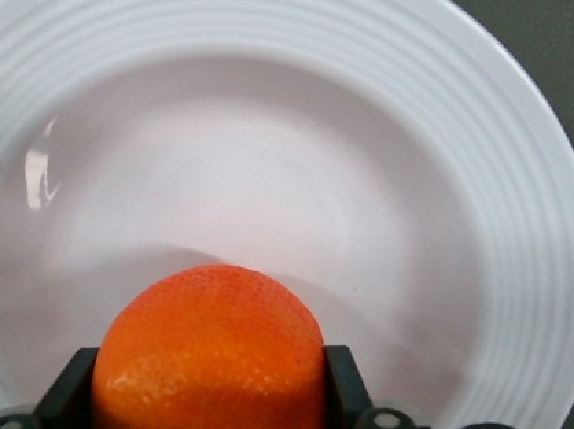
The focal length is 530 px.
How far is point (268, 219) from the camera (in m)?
0.179
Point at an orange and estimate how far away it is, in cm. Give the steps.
Pixel: (209, 409)
Edge pixels: (92, 389), (323, 389)
Span in the image = 323 − 92 = 231 px
Real span ≈ 5.9 cm
Depth = focal length × real span ÷ span in the image = 530 × 5.9 ÷ 231 = 13.5 cm
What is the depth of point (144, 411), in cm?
12.7
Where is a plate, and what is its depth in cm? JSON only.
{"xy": [254, 97], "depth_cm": 16.1}
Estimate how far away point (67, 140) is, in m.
0.163
